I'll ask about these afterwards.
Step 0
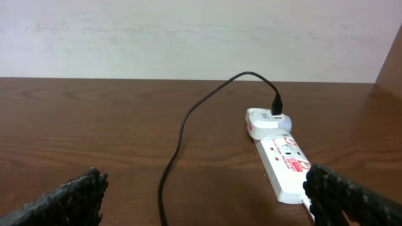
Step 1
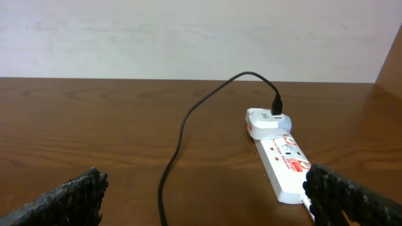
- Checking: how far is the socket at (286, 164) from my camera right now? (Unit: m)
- 0.295 m.
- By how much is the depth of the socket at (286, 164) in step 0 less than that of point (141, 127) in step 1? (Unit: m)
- 0.113 m.
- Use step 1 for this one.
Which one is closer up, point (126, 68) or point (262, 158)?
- Point (262, 158).
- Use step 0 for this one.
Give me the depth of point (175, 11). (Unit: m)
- 0.524 m.
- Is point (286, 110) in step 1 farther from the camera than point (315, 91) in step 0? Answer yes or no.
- No.
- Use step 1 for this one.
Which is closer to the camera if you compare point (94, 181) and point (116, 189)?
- Point (94, 181).
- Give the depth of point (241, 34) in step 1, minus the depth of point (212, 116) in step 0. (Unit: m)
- 0.110 m.
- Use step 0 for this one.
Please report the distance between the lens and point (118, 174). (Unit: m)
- 0.304 m.
